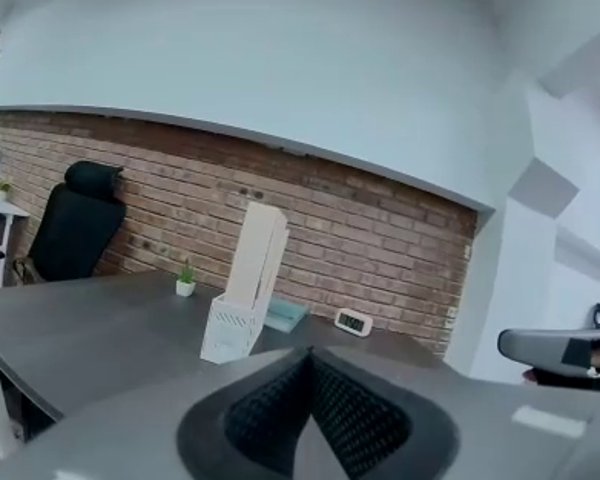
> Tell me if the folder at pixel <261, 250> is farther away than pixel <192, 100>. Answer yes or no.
no
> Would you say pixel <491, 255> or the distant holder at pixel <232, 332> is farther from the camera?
pixel <491, 255>
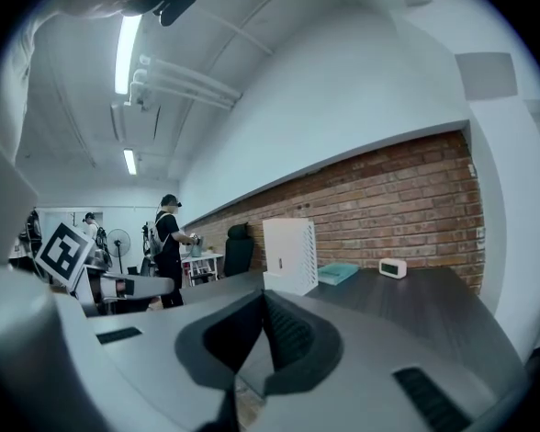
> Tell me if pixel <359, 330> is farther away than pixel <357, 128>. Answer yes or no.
no
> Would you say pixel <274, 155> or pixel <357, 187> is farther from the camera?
pixel <274, 155>
